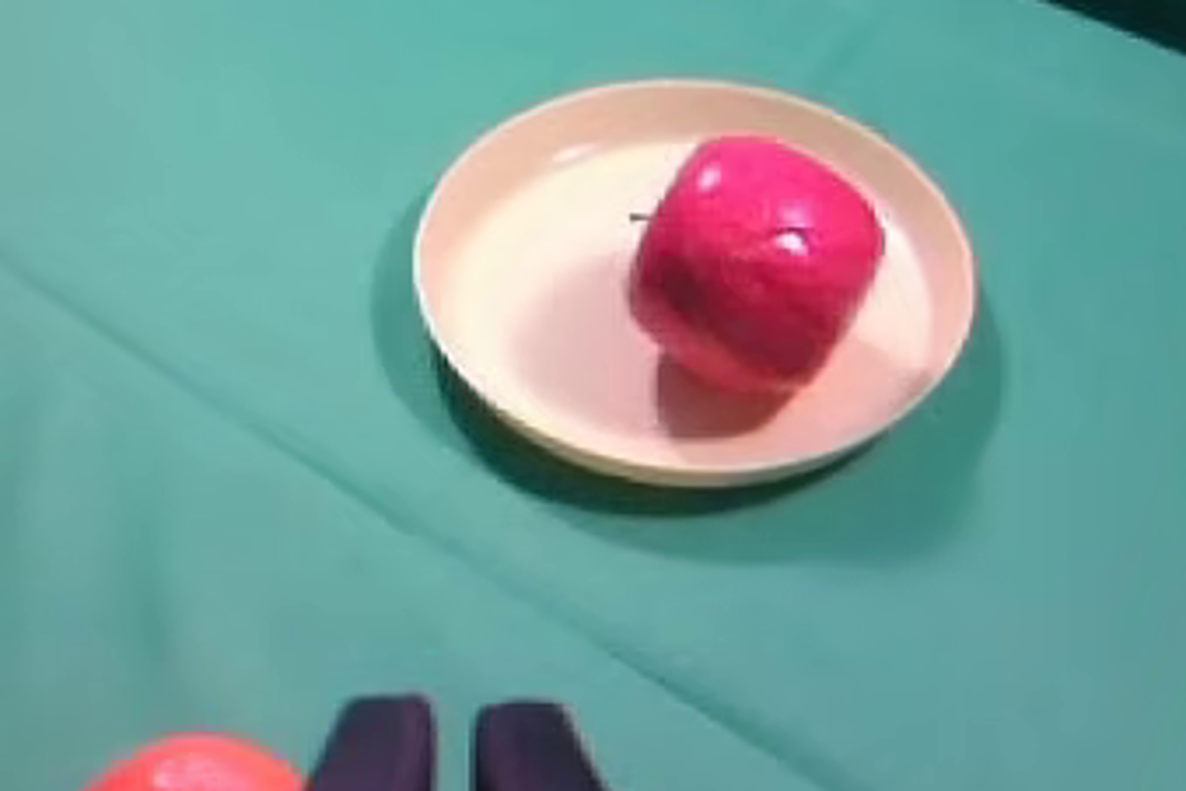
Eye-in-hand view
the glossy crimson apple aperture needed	6.7 cm
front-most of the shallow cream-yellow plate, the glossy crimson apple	the glossy crimson apple
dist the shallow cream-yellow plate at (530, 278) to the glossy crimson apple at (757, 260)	11.0 cm
